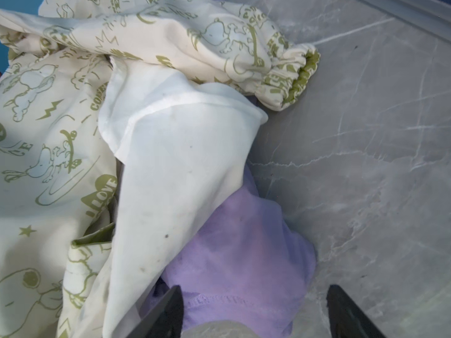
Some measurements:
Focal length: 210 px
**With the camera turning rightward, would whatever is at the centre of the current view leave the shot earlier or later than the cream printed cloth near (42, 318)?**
later

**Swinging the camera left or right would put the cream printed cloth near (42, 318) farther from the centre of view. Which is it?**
right

